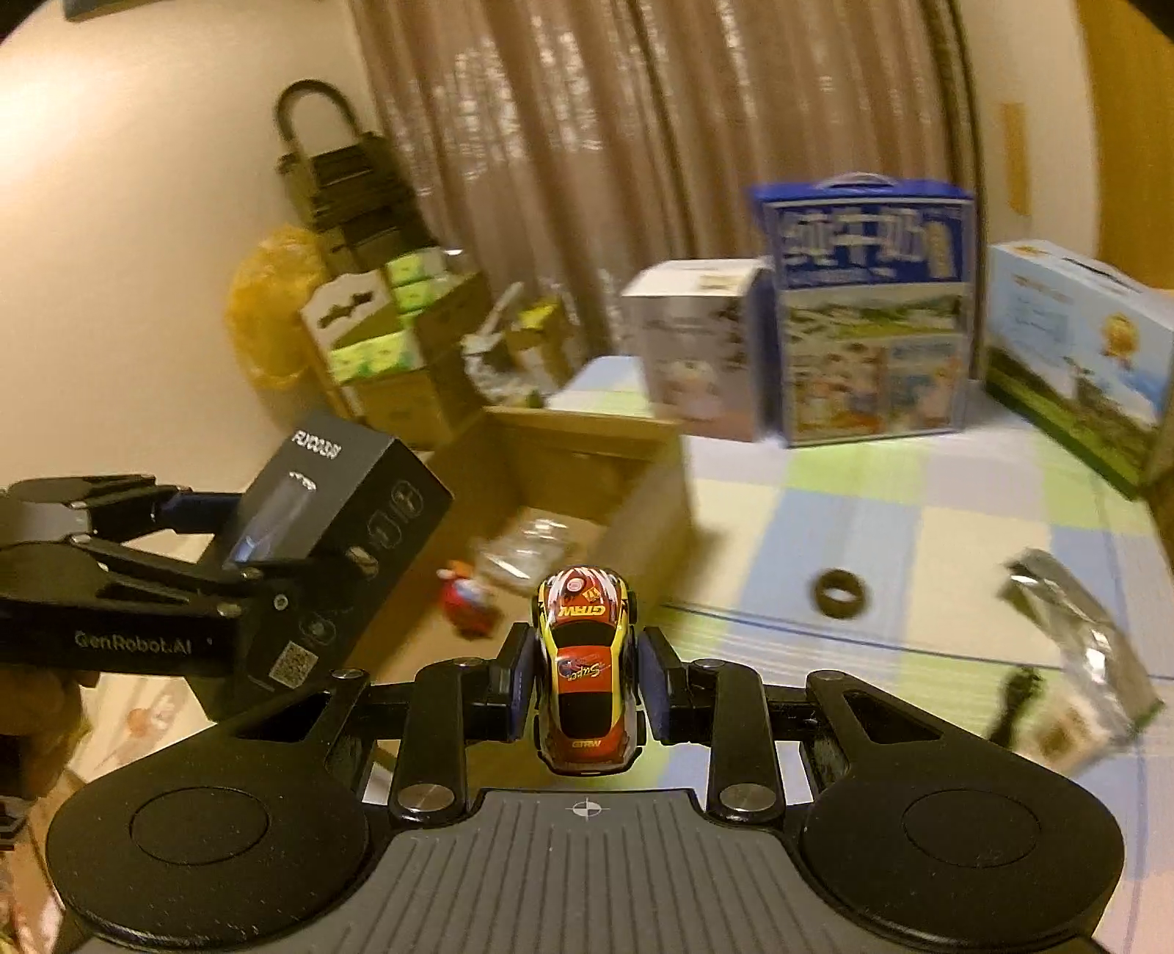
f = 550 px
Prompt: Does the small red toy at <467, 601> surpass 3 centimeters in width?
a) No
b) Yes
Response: b

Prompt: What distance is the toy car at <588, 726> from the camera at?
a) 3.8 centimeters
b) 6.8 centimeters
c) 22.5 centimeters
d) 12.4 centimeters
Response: d

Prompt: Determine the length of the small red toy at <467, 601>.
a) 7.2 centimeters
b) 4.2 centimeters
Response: a

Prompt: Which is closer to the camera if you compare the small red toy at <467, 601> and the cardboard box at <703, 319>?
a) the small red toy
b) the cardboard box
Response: a

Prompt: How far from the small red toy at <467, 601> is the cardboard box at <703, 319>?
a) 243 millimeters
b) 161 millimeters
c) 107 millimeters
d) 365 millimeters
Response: d

